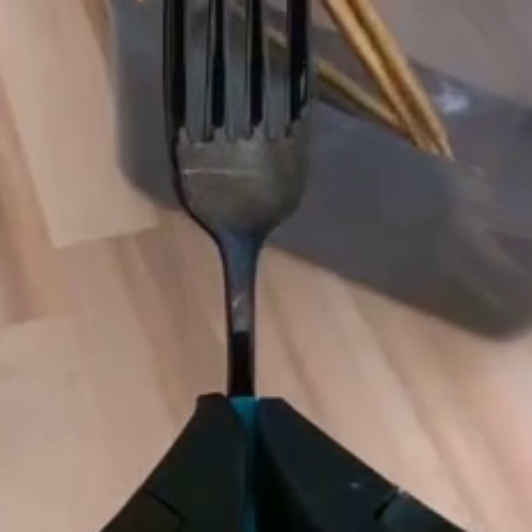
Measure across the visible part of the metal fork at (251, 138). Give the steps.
Actual span ≈ 2.1 cm
Edge pixels: (168, 138), (306, 138)
Apparent span = 306 - 168 = 138 px
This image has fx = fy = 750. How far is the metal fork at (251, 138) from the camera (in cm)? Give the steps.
Distance from the camera = focal length * actual span / apparent span = 750 * 2.1 / 138 = 11.4 cm
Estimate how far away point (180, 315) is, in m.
0.266
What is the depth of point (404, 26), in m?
0.298
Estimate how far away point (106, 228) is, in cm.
27.8
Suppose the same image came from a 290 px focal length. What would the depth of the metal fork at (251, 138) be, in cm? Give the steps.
Distance from the camera = focal length * actual span / apparent span = 290 * 2.1 / 138 = 4.4 cm
